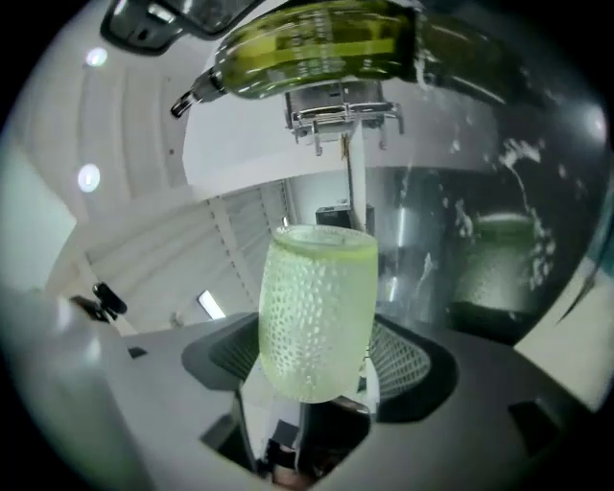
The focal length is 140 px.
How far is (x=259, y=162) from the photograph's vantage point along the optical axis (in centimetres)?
135.6

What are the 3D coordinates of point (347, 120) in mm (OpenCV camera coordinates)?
(123, -397, 374)

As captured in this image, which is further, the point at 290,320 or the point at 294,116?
the point at 294,116

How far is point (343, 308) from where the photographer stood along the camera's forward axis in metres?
0.065

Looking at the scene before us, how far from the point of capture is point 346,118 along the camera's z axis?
36.6 centimetres

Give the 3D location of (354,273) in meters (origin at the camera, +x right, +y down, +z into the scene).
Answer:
(0.021, 0.014, 0.064)

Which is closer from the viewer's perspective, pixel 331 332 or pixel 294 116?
pixel 331 332

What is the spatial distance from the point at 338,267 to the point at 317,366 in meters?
0.059

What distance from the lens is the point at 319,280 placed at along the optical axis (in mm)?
63

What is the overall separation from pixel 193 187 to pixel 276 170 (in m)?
1.293

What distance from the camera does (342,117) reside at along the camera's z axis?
366mm

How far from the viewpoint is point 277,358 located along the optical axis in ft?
0.230

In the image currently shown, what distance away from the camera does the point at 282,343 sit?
68 millimetres

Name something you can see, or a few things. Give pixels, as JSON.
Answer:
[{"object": "faucet", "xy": [345, 121]}]

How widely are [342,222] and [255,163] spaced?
4.083ft

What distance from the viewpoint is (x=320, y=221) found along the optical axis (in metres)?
1.903

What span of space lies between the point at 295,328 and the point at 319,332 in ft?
0.040
